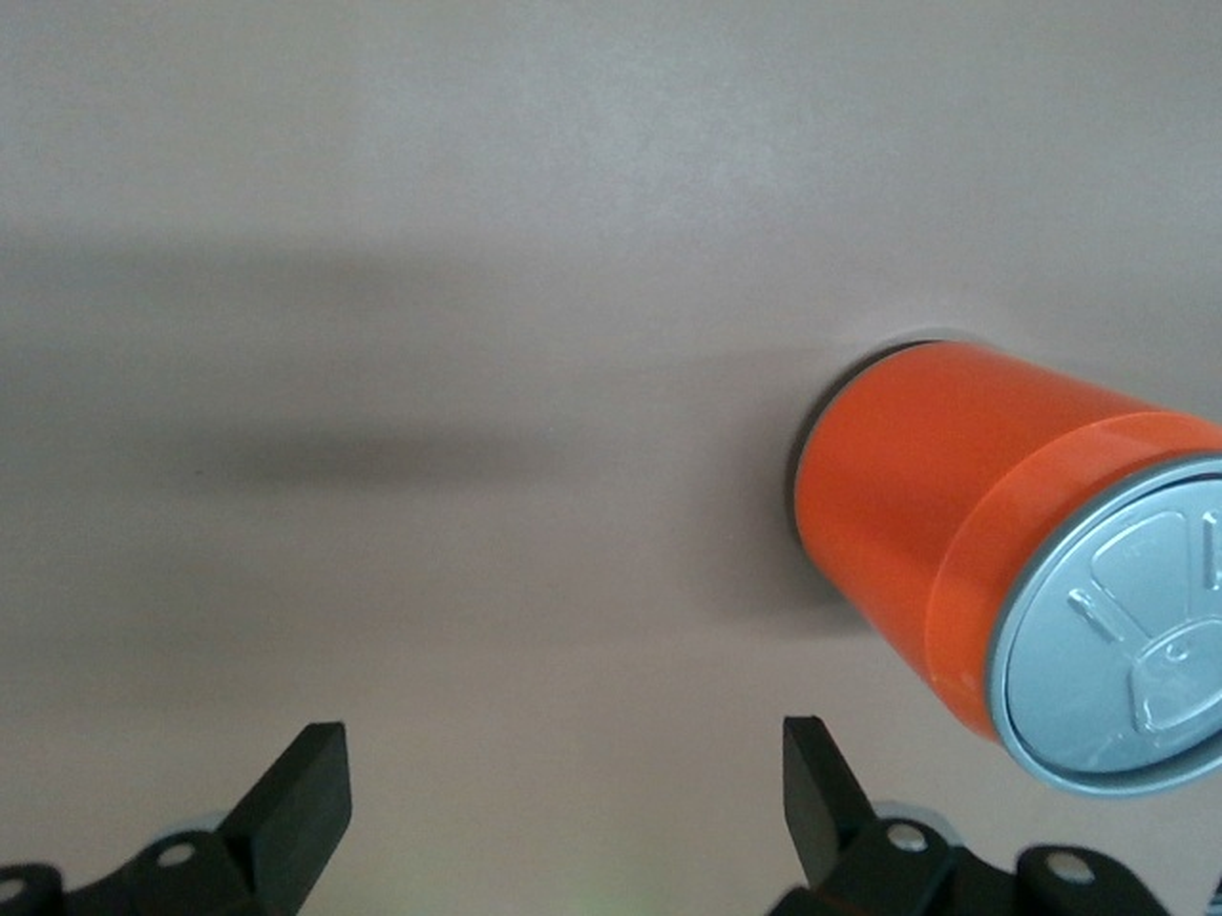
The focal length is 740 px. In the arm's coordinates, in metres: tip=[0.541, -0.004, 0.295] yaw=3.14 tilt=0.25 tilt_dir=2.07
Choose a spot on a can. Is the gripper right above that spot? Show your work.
Can: at (993, 556)
Spot straight below the gripper: (529, 398)
Offset right in the image ~ 0.186 m
Offset up in the image ~ -0.031 m
Image right, in the arm's axes = (cos(yaw), sin(yaw)) = (cos(3.14), sin(3.14)) = (-1.000, 0.002)
Image up, in the arm's axes = (-sin(yaw), cos(yaw)) = (-0.002, -1.000)
Move = offset right * image right + offset up * image up = 0.186 * (-1.000, 0.002) + (-0.031) * (-0.002, -1.000) = (-0.186, 0.031) m
Goal = tip + move = (0.541, -0.004) + (-0.186, 0.031) = (0.355, 0.027) m
Distance to move = sqrt((-0.186)**2 + 0.031**2) = 0.189 m
Lined up (within 0.02 m)? 0.189 >= 0.02, so no
